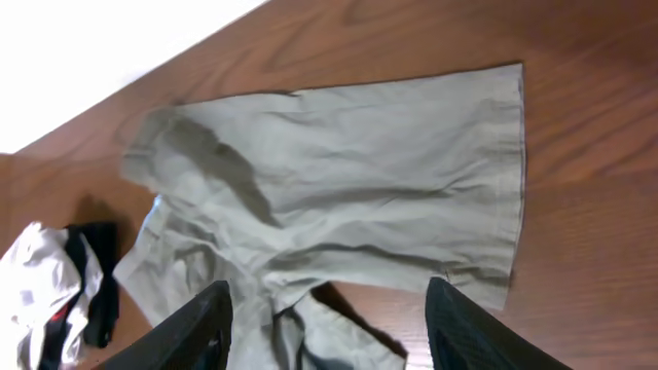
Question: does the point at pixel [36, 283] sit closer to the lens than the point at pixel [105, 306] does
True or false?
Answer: true

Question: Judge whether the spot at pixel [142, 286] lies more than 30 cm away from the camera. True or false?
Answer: true

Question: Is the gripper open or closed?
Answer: It is open.

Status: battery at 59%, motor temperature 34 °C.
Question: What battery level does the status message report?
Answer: The battery is at 59%.

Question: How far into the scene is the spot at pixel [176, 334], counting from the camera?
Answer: Around 6.4 cm.

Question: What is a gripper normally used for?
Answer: It is used for grasping and holding objects.

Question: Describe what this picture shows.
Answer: Seen from above, rumpled grey fabric lies on a brown wooden surface, with some black and pale fabric at the left edge and two dark gripper fingers at the bottom.

